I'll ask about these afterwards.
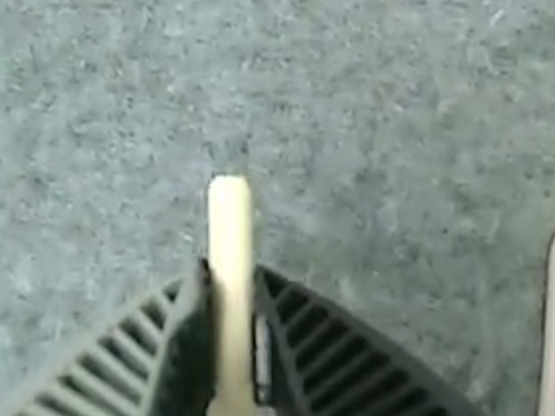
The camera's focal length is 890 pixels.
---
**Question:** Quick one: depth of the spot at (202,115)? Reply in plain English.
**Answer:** Roughly 213 millimetres from the viewpoint.

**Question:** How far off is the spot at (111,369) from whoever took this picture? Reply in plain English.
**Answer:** About 104 millimetres from the camera.

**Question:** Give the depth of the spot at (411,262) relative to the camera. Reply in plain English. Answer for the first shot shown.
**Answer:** Looks like 201 millimetres.

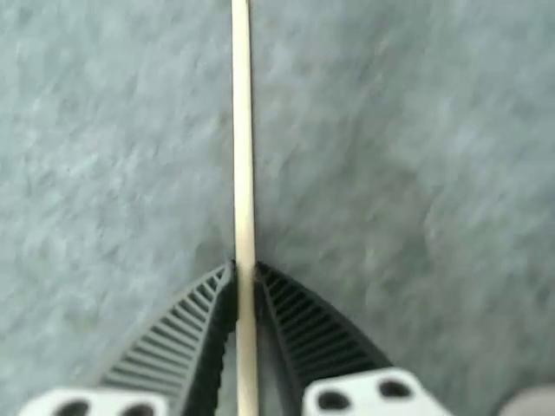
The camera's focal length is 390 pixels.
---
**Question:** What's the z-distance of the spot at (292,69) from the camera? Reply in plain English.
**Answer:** Its depth is about 131 millimetres.

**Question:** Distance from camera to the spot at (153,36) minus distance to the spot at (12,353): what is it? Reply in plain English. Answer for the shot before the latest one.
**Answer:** 31 millimetres.

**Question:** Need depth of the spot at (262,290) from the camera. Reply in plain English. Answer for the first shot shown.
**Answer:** Looks like 125 millimetres.

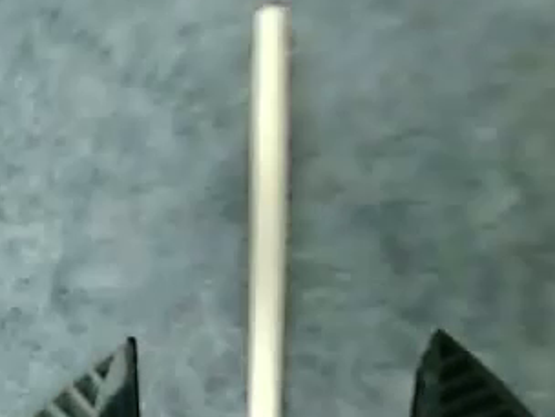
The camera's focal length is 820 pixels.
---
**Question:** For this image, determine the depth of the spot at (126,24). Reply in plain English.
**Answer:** Its depth is about 157 millimetres.

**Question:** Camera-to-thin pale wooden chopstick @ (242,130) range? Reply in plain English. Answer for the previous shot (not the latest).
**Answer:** Its depth is about 131 millimetres.

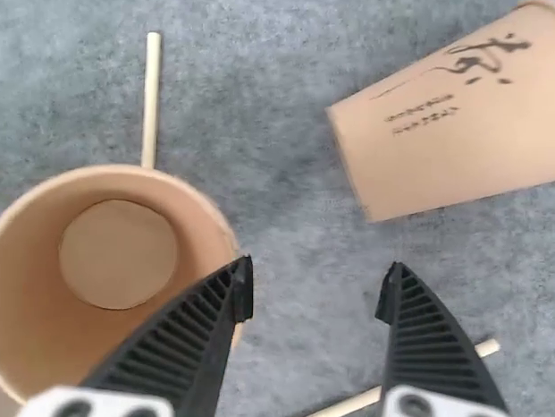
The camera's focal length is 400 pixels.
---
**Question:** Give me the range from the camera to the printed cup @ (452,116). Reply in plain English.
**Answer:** That's 138 millimetres.

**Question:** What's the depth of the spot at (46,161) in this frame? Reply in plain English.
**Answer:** 210 millimetres.

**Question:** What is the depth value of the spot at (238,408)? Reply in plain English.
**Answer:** Maybe 202 millimetres.

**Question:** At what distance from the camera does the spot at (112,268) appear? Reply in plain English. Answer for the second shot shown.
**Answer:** That's 134 millimetres.

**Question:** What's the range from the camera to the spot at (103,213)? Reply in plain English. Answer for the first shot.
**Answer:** Close to 202 millimetres.

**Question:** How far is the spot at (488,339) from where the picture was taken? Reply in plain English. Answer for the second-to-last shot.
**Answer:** Around 170 millimetres.

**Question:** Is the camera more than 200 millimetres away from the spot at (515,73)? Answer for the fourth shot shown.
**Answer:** no

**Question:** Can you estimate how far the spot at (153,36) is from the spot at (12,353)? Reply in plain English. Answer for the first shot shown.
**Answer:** I'd say 82 millimetres.

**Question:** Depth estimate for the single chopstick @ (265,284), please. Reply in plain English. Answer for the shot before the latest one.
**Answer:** About 164 millimetres.

